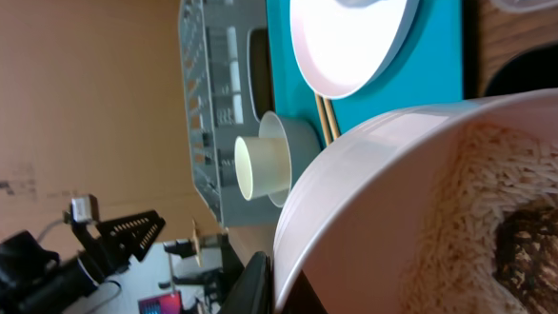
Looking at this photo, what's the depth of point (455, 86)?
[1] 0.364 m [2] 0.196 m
[2] 0.196 m

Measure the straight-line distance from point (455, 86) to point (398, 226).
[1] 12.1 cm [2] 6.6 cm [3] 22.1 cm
[1] 12.1 cm

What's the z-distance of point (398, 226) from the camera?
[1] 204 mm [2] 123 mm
[2] 123 mm

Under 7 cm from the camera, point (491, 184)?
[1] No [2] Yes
[1] No

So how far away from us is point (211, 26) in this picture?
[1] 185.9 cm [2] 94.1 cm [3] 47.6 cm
[3] 47.6 cm

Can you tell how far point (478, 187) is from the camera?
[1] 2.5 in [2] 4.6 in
[2] 4.6 in

